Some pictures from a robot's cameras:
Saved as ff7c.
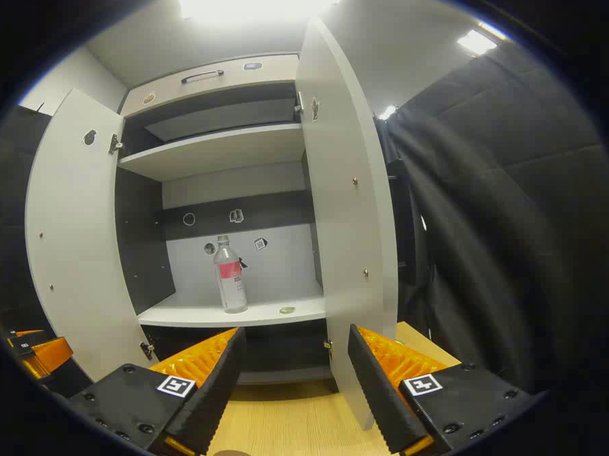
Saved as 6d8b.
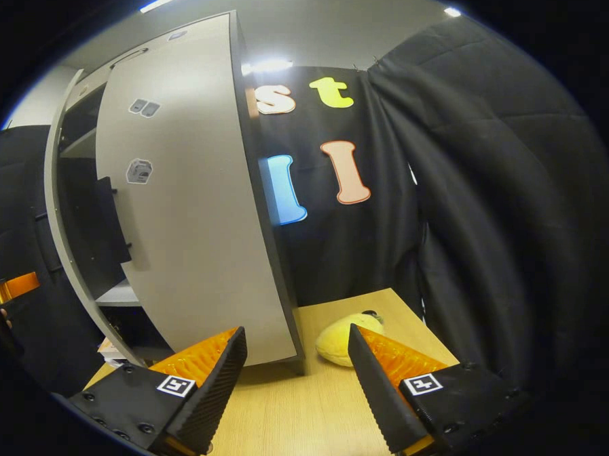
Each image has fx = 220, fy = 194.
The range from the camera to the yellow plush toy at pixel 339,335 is 50 cm.
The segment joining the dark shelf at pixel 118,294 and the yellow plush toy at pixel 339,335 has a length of 61 cm.
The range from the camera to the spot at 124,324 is 41 cm.
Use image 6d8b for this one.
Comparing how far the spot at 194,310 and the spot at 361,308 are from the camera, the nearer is the spot at 194,310.
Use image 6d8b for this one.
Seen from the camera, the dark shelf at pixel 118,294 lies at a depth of 38 cm.
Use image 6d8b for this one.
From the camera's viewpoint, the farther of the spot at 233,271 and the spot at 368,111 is the spot at 368,111.
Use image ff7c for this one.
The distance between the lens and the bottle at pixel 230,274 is 45 cm.
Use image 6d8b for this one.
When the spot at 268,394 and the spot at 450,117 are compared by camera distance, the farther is the spot at 450,117.
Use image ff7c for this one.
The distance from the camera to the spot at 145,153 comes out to 39 cm.
